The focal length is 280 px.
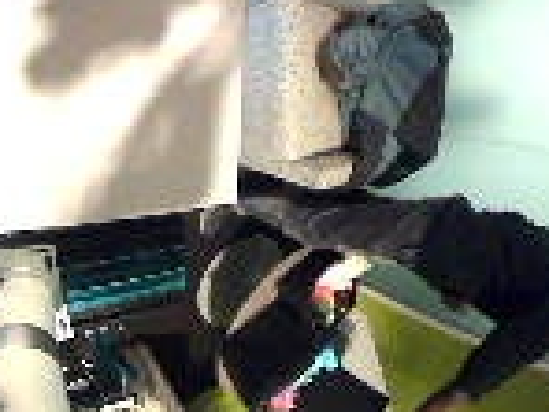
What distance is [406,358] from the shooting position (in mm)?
1825

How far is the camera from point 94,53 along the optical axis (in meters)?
0.272

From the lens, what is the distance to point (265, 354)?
0.911 m

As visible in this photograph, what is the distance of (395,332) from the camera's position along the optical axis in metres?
1.884

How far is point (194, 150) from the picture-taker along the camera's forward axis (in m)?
0.421

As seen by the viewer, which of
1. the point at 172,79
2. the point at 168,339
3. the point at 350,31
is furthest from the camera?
the point at 168,339

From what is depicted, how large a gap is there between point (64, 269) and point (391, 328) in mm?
2074

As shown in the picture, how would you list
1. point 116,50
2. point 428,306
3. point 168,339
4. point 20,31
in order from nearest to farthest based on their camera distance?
1. point 20,31
2. point 116,50
3. point 168,339
4. point 428,306

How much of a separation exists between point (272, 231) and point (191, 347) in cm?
87.1

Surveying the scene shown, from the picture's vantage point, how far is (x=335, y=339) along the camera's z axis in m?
0.967

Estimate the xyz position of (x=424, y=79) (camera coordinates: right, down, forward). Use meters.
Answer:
(0.679, -0.512, 1.073)

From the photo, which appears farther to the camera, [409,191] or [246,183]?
[409,191]

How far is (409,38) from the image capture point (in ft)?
3.348

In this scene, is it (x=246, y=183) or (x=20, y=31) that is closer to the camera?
(x=20, y=31)

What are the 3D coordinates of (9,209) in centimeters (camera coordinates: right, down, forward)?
(-33.2, 2.3, 25.7)

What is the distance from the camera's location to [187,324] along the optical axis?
1513 mm

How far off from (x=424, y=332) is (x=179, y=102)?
205.0 centimetres

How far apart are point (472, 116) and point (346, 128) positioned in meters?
0.891

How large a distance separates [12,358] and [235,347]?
34.27 inches

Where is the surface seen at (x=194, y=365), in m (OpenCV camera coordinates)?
(-0.469, 1.055, 1.665)

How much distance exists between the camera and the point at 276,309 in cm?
110.8

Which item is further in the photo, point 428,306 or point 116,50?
point 428,306

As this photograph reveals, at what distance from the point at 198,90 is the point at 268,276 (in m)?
0.843
